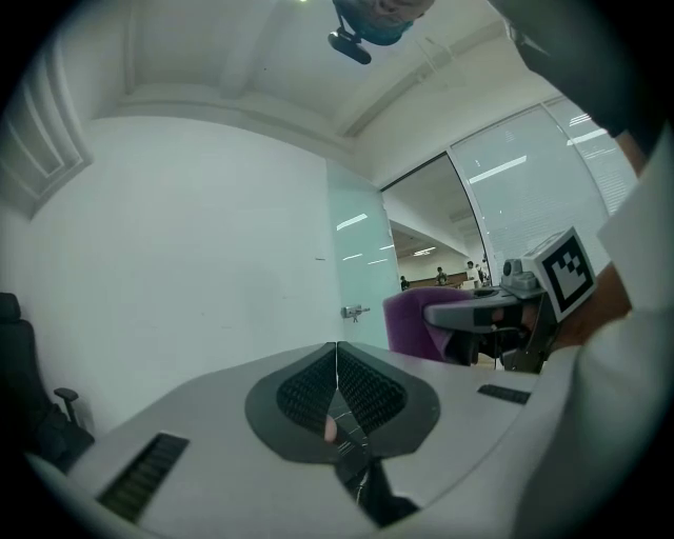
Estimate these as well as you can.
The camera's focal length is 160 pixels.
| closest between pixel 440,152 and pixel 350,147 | pixel 440,152 |
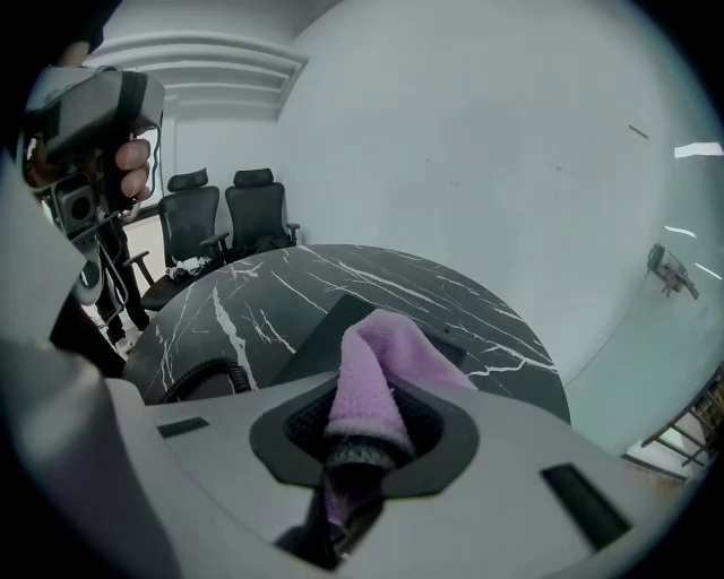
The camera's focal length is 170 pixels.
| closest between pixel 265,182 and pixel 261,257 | pixel 261,257 |
